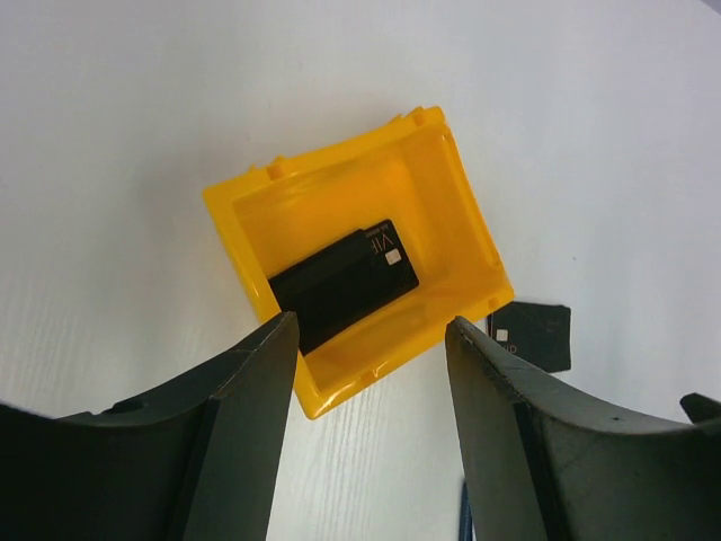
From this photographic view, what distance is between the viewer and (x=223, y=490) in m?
0.079

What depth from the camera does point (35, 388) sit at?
0.234 metres

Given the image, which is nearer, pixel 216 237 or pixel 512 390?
pixel 512 390

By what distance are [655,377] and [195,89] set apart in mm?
475

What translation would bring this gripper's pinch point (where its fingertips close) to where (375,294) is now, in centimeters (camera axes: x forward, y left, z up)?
(16.2, -0.8, 0.1)

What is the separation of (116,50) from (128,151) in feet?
0.203

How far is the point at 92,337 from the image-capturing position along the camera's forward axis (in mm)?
246

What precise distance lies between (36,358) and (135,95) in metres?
0.161

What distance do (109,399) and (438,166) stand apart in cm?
24.8

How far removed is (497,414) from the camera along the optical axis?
0.088 metres

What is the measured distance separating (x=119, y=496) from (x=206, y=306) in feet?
0.749

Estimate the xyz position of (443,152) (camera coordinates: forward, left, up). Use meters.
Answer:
(0.293, -0.053, 0.077)

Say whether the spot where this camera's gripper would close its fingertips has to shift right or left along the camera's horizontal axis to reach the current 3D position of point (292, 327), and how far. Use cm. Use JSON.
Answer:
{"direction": "left", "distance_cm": 2.3}

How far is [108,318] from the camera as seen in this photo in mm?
250

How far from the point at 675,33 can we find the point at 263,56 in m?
0.468

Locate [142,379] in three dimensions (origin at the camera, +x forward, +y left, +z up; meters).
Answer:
(0.254, 0.128, -0.065)

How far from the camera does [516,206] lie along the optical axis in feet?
1.226

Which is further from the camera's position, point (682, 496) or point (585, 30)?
point (585, 30)

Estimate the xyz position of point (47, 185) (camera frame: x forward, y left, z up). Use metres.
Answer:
(0.244, 0.176, 0.046)

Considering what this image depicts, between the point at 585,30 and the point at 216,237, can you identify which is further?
the point at 585,30

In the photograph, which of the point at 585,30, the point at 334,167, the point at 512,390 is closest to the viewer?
the point at 512,390

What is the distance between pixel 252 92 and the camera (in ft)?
0.962

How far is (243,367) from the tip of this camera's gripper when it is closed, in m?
0.060

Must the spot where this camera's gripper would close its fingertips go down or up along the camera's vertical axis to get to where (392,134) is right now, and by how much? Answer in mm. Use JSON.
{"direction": "up", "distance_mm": 93}

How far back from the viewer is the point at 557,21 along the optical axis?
0.411 m

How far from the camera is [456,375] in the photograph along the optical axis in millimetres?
132

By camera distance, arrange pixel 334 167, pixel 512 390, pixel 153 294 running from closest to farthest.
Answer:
pixel 512 390 → pixel 334 167 → pixel 153 294
